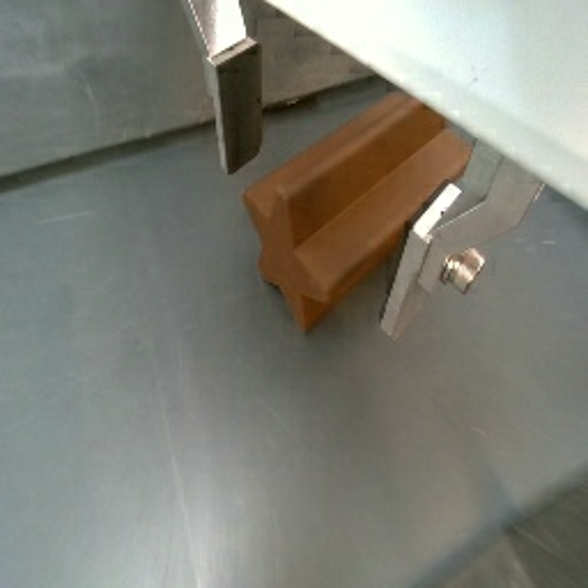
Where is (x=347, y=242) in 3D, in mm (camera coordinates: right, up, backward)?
(24, 16, -142)

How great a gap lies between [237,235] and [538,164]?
0.14m

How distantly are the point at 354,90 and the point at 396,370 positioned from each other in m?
0.16

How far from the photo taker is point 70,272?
17.5 centimetres

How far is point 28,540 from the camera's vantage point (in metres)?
0.12

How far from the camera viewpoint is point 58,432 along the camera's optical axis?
140mm

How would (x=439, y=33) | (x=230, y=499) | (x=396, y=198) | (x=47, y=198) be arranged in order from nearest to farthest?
1. (x=439, y=33)
2. (x=230, y=499)
3. (x=396, y=198)
4. (x=47, y=198)

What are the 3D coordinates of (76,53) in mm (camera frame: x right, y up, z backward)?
(-114, 99, -194)

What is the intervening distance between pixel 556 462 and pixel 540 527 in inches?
1.40

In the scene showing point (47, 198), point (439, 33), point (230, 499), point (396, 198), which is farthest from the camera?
point (47, 198)

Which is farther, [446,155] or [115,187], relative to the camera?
[115,187]

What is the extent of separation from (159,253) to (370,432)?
12.0 centimetres

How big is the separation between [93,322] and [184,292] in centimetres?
4.2

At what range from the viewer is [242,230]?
0.625 feet

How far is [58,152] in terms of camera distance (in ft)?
0.65

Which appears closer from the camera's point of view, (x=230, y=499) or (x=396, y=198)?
(x=230, y=499)

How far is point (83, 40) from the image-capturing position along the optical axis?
7.64 inches

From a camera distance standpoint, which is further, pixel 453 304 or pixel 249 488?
pixel 453 304

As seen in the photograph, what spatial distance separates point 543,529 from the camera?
11.5 cm

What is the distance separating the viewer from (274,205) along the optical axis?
5.33 inches

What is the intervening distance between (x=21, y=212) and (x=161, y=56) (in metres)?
0.10

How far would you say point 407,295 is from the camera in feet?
0.39

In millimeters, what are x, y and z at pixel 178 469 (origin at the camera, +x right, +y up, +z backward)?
(-41, -49, -135)
